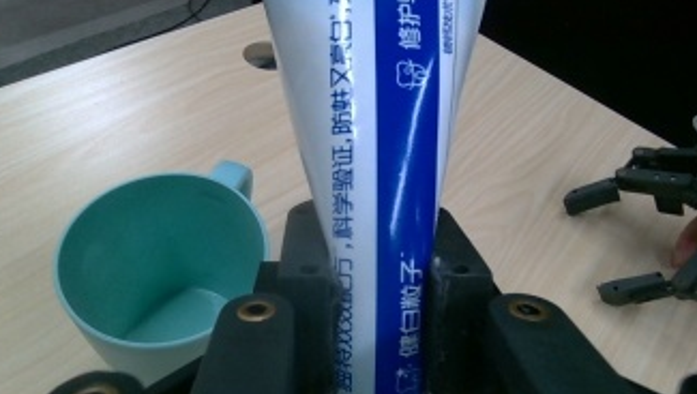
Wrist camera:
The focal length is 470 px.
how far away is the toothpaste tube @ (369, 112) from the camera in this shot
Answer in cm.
Approximately 7.9 cm.
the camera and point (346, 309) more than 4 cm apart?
Yes.
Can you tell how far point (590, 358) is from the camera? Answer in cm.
Approximately 6.3 cm.
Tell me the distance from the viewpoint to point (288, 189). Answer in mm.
Approximately 358 mm.
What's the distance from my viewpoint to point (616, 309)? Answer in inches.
Approximately 13.6 in.
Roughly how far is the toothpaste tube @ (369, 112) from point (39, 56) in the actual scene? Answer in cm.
Approximately 169.2 cm.
